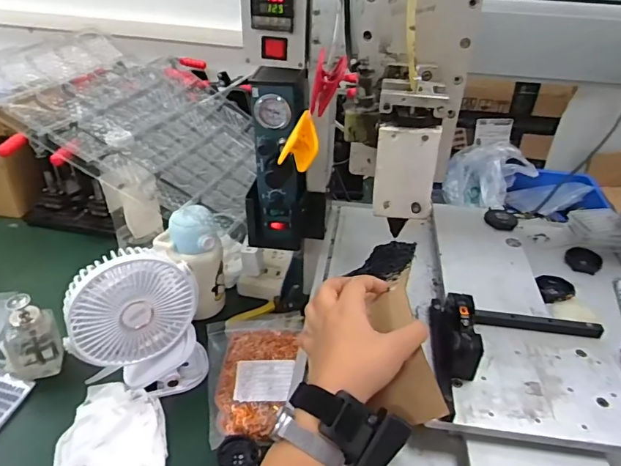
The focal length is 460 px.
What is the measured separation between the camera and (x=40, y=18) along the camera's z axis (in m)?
1.240

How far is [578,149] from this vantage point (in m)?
0.943

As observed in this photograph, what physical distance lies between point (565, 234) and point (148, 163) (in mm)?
640

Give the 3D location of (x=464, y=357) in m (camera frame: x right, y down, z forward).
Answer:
(0.142, 0.115, 0.424)

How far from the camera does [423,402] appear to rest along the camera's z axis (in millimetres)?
388

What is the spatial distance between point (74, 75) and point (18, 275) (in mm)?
377

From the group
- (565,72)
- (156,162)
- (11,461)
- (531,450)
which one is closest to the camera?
(531,450)

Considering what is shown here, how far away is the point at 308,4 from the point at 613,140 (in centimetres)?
80.9

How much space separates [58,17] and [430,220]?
1138mm

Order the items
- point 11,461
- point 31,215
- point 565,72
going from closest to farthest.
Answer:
1. point 11,461
2. point 565,72
3. point 31,215

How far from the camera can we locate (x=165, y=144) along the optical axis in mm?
771

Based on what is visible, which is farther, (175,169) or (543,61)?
(543,61)

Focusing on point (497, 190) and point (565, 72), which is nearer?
point (565, 72)

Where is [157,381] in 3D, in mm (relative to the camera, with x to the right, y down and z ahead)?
(-206, 199, 630)

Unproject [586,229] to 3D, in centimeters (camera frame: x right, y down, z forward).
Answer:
(40.7, -0.5, 67.3)

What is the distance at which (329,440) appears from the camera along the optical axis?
0.336 meters

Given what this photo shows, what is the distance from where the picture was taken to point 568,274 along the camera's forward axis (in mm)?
623

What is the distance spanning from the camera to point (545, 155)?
991 mm

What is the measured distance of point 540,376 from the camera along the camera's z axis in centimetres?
44.1

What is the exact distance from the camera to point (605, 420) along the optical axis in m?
0.404

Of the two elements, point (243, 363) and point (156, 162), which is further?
point (156, 162)

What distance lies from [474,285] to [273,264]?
360mm

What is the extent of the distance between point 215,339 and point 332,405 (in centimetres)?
40.3
